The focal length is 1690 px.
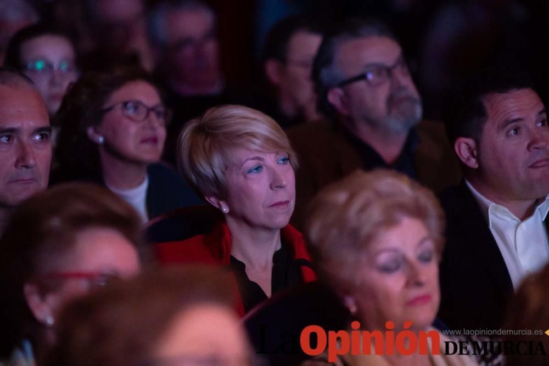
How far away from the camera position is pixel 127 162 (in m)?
6.49

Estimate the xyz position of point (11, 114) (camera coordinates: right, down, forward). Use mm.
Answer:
(-759, -198, 4879)

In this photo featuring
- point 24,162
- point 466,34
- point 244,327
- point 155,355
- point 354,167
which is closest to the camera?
point 155,355

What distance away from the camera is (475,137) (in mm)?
5141

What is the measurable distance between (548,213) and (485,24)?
4.14 m

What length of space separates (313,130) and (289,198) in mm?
2171

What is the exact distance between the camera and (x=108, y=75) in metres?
6.61

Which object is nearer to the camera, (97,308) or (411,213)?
(97,308)

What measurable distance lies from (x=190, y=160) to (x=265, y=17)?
561 cm

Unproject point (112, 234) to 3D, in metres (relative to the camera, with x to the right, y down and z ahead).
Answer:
(-0.30, 0.10, 3.17)

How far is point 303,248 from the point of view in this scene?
4930mm

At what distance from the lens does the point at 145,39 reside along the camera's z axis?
9.61 meters

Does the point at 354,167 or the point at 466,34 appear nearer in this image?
the point at 354,167

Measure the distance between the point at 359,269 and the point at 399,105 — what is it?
3535 mm

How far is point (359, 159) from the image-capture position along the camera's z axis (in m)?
6.82

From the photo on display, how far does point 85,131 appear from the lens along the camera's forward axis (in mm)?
6609

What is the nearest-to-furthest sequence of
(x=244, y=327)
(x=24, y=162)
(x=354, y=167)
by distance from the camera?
(x=244, y=327) → (x=24, y=162) → (x=354, y=167)

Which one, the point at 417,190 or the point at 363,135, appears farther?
the point at 363,135

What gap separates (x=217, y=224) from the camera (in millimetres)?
4953

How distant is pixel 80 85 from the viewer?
661cm

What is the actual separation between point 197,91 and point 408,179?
217 inches

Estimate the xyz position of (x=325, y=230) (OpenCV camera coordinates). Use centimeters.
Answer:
(11, 10, 363)

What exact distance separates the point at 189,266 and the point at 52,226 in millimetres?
647
